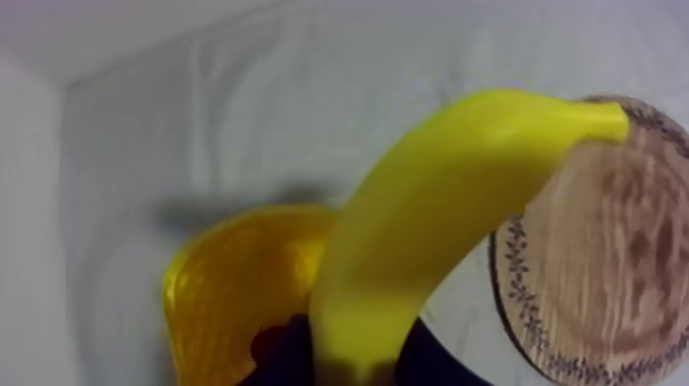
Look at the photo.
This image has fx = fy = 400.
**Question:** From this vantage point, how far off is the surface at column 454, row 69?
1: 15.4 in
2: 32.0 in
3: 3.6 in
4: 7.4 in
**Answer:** 1: 15.4 in

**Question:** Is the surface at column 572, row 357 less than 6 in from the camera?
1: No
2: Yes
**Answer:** 1: No

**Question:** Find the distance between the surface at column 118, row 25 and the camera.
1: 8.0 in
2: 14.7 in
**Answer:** 2: 14.7 in

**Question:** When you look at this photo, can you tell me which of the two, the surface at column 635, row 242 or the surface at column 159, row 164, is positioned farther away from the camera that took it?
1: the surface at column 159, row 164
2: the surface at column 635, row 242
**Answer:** 1: the surface at column 159, row 164

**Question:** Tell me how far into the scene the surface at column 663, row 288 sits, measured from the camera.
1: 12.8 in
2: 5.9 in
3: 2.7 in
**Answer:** 1: 12.8 in

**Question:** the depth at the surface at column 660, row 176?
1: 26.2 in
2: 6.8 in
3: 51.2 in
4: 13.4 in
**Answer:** 4: 13.4 in

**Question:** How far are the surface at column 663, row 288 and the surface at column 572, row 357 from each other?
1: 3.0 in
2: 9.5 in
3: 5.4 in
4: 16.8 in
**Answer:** 3: 5.4 in

